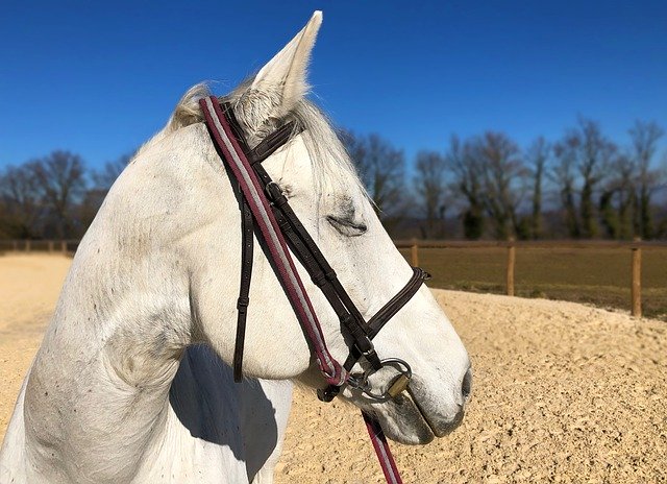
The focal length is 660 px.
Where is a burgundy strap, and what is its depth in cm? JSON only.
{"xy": [270, 236], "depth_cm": 98.3}
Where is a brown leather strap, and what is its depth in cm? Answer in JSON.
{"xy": [244, 289], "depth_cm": 97.6}
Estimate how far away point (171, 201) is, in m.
0.993
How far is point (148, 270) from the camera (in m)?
1.003
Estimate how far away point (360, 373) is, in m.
1.047
